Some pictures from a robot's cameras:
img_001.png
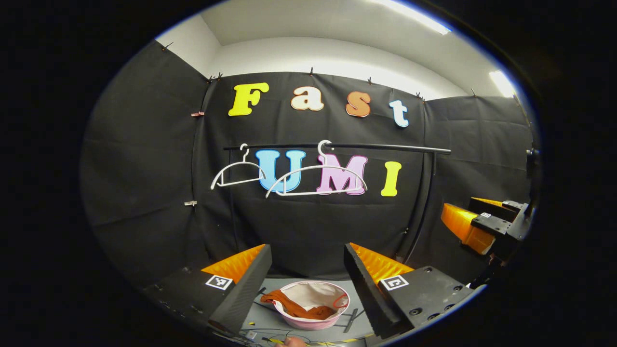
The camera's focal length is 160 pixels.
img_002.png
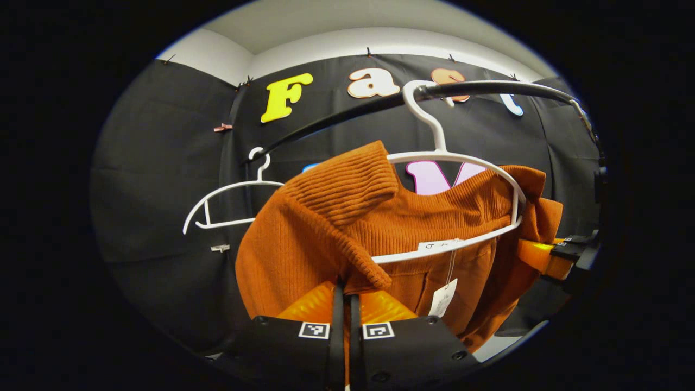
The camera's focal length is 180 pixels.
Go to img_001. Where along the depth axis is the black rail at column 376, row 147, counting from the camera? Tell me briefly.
18.1 inches, roughly.

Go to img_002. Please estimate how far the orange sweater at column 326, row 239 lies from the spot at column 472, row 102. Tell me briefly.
roughly 36.7 inches

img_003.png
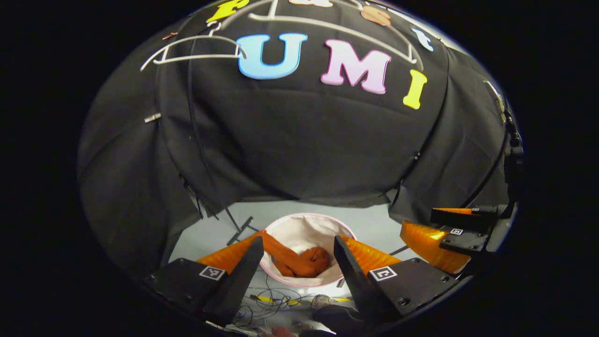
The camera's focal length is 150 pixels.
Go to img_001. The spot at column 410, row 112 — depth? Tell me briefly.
About 39.8 inches.

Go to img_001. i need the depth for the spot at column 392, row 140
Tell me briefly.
41.0 inches, roughly.

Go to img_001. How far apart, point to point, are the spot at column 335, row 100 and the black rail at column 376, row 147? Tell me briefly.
Best guess: 30.7 inches.

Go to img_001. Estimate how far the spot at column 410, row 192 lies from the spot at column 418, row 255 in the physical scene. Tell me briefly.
Around 24.1 inches.

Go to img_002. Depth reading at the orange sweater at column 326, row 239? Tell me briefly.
That's 4.3 inches.

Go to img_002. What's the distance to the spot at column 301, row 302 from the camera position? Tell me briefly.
3.5 inches from the camera.

